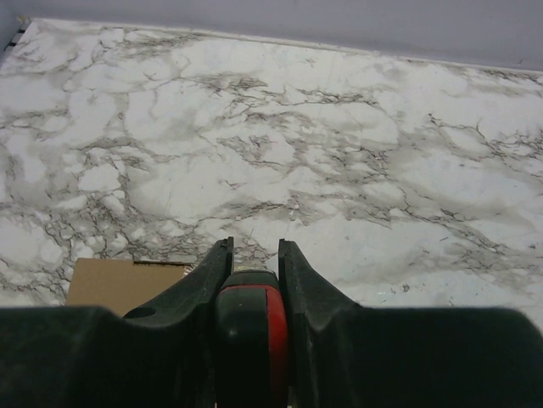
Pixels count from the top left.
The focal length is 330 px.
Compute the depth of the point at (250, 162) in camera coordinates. 39.9 cm
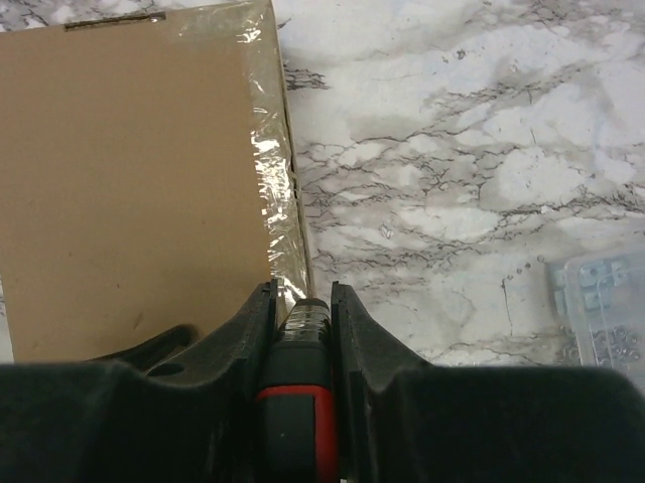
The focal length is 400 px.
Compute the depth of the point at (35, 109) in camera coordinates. 23.0 cm
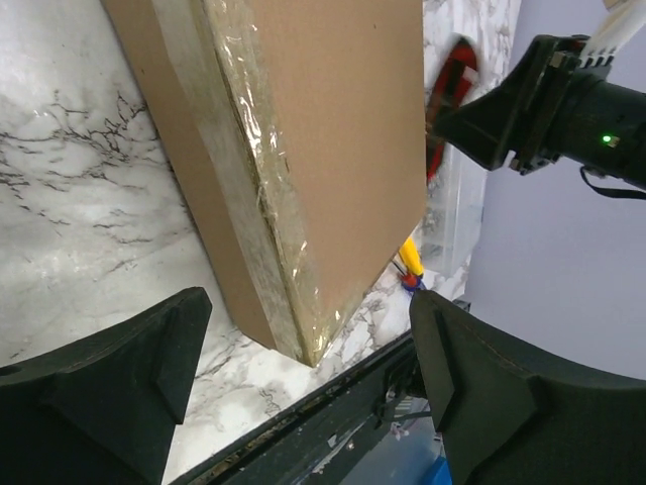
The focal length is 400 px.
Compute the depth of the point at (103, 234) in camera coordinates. 17.8 cm
